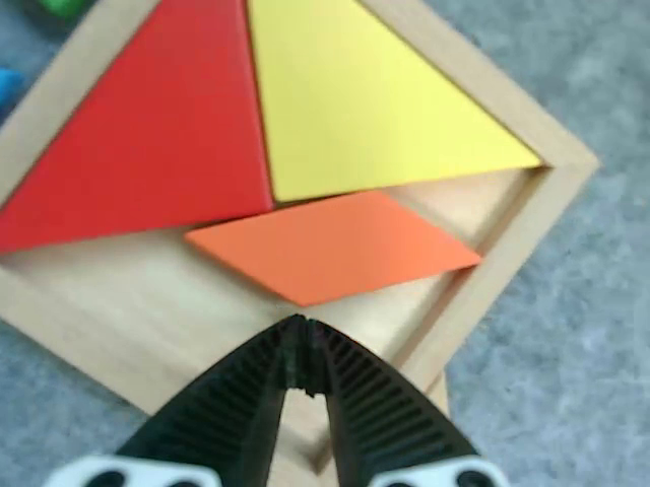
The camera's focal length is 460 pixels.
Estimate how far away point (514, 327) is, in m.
0.132
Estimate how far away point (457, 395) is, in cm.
13.2
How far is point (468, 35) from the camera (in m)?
0.124
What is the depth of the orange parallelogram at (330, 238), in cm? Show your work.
Real size ≈ 2.5 cm
Endpoints: (321, 200), (344, 296)
Size in pixels = √((344 - 321)² + (296 - 200)²) = 99 px
Distance = focal length × real size / size in pixels = 460 × 2.5 / 99 = 11.6 cm
